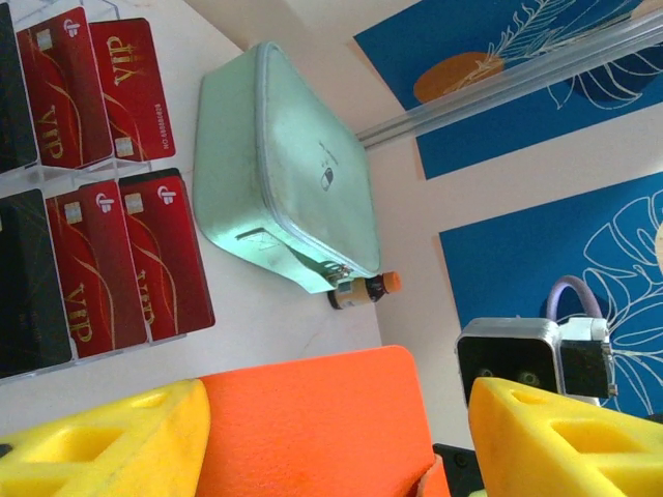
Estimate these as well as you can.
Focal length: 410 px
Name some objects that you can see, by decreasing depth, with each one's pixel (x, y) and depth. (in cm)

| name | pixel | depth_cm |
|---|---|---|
| blue art print | [610, 238] | 66.5 |
| blue art print | [430, 50] | 65.6 |
| small brown bottle | [359, 291] | 56.8 |
| mint green case | [282, 184] | 37.6 |
| red card | [132, 84] | 23.0 |
| red card | [175, 295] | 21.7 |
| red card | [63, 85] | 21.6 |
| clear acrylic card holder | [52, 181] | 21.0 |
| red card | [98, 284] | 20.5 |
| black card | [18, 147] | 19.7 |
| black card | [33, 325] | 19.0 |

